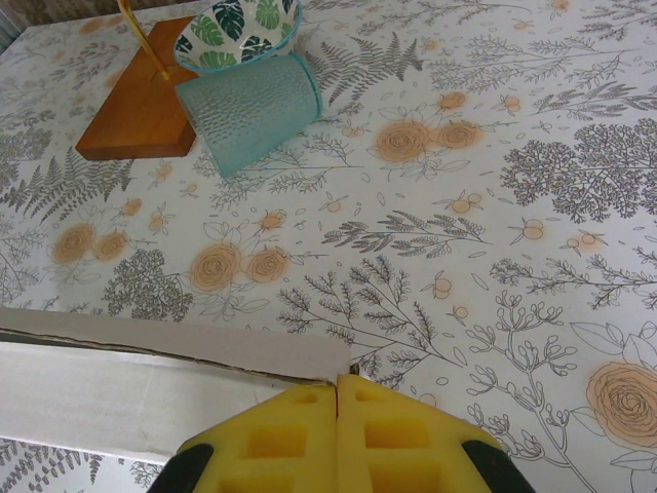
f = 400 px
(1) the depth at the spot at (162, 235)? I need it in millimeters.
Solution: About 324 mm.
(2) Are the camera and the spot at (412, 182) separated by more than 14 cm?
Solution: Yes.
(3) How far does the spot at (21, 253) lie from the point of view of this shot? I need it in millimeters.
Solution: Approximately 355 mm.
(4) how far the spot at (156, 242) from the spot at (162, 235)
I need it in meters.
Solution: They're about 0.007 m apart.
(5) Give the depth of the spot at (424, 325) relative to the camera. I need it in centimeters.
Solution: Around 23.6 cm.
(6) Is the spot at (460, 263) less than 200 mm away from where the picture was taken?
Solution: No.
